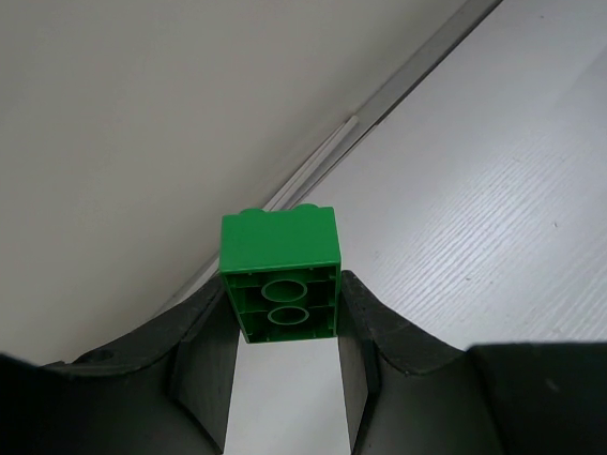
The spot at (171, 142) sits 11in from the camera.
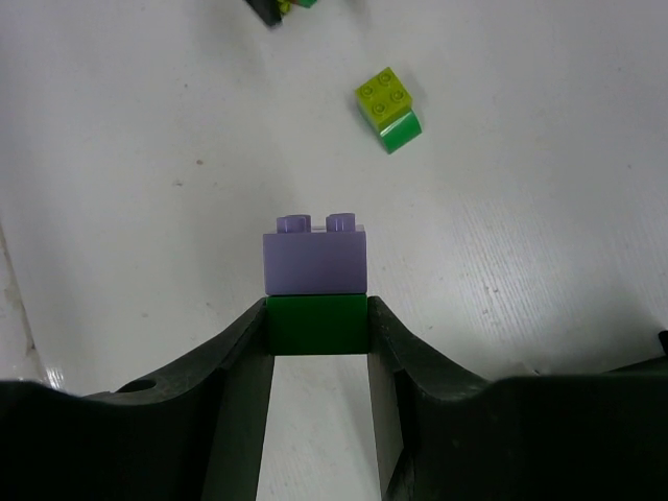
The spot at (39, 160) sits 15in from the camera.
